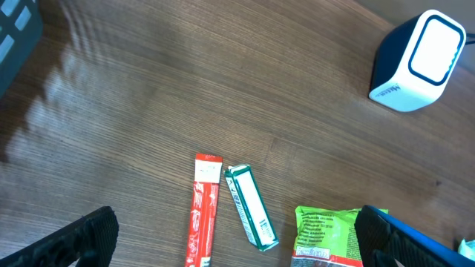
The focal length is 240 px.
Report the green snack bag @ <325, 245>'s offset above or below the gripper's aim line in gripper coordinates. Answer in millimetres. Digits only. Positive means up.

-190

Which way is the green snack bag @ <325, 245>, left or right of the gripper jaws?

right

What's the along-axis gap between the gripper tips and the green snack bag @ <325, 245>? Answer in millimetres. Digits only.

141

